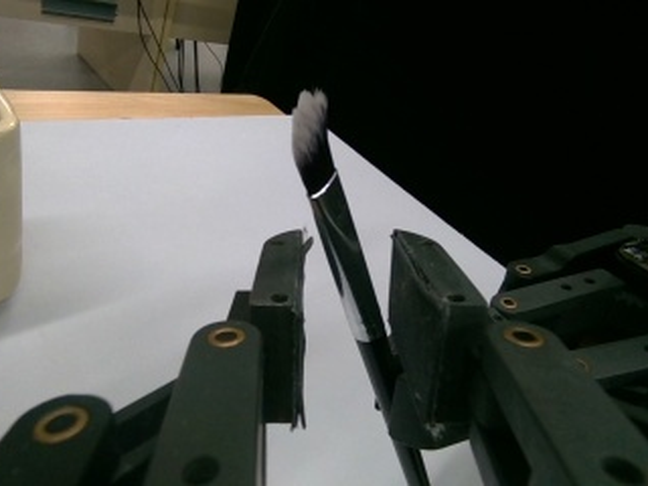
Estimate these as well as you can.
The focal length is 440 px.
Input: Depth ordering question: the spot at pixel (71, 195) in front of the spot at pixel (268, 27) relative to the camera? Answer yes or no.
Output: yes
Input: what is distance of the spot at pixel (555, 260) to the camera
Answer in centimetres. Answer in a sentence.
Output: Along the camera's viewing axis, the spot at pixel (555, 260) is 15.4 cm out.
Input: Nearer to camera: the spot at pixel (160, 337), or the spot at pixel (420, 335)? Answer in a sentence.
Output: Out of the spot at pixel (160, 337) and the spot at pixel (420, 335), closest to the camera is the spot at pixel (420, 335).
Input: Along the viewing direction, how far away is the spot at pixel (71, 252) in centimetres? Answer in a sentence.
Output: From the lens, the spot at pixel (71, 252) is about 27.6 cm away.
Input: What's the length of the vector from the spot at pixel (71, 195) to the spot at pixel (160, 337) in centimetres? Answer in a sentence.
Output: Going straight from the spot at pixel (71, 195) to the spot at pixel (160, 337) covers 14.2 cm.
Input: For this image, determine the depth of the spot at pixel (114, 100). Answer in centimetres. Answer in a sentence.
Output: Seen from the camera, the spot at pixel (114, 100) lies at a depth of 48.6 cm.
